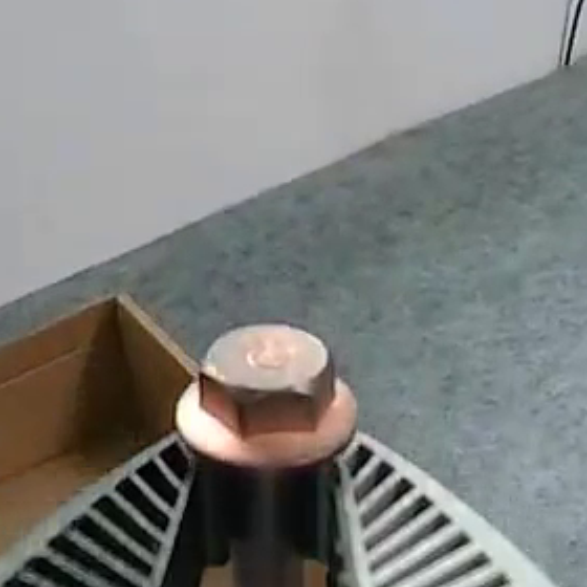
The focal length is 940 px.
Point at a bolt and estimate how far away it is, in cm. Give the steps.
Position in the image: (265, 378)
Edges: (198, 380), (334, 380)
Size in pixels = 334 - 198 = 136 px
True size ≈ 1.7 cm
Distance = focal length · true size / size in pixels = 940 · 1.7 / 136 = 11.8 cm
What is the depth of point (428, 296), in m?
0.50
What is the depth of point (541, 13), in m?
0.66
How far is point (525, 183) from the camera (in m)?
0.60
